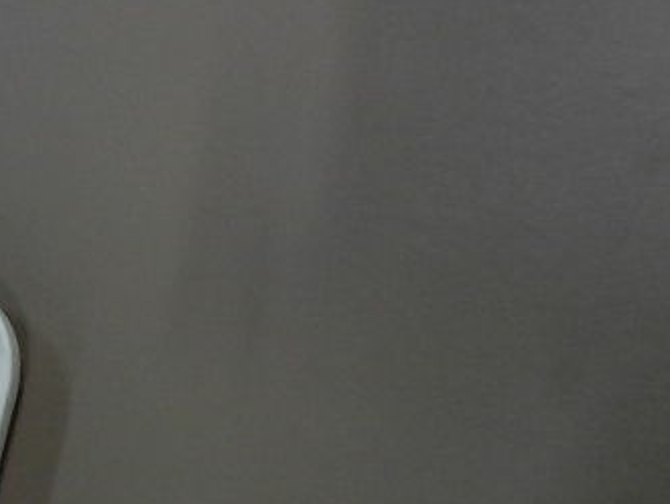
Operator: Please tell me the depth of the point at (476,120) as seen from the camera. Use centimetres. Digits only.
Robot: 31
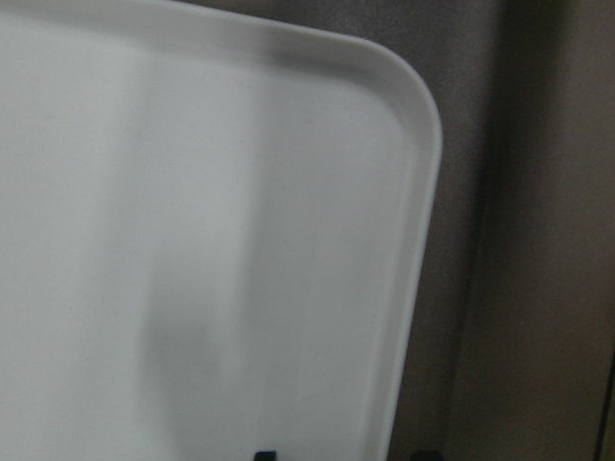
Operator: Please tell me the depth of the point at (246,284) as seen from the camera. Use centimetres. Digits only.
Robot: 16
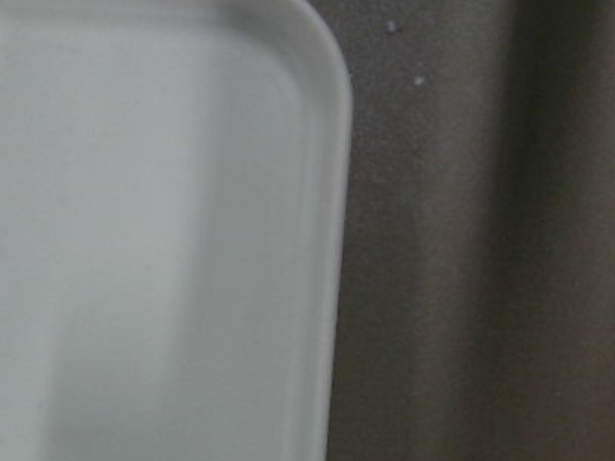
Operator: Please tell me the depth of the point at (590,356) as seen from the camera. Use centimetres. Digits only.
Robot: 16
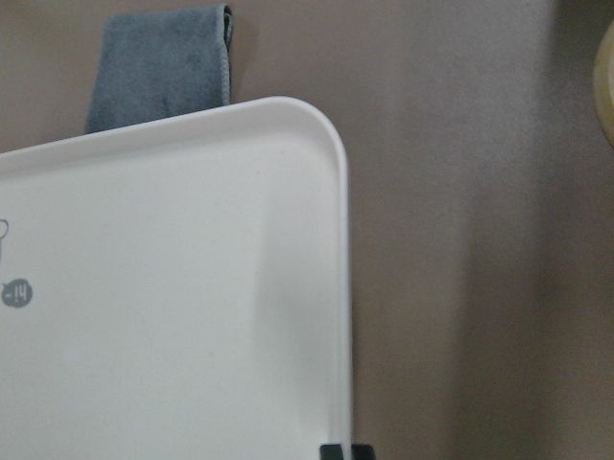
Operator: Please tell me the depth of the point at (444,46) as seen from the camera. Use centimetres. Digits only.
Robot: 30
